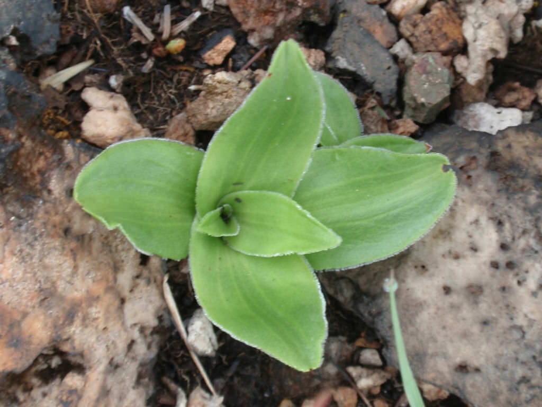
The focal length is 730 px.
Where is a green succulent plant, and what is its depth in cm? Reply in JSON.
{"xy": [271, 205], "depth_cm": 19.4}
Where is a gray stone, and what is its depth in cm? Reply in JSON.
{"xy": [363, 56], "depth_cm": 24.6}
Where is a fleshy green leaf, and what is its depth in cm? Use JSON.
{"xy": [265, 134], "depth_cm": 19.3}
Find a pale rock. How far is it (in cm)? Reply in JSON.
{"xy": [220, 98], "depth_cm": 22.6}
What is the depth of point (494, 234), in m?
0.211
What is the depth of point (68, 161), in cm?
19.9
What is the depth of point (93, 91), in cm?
22.5
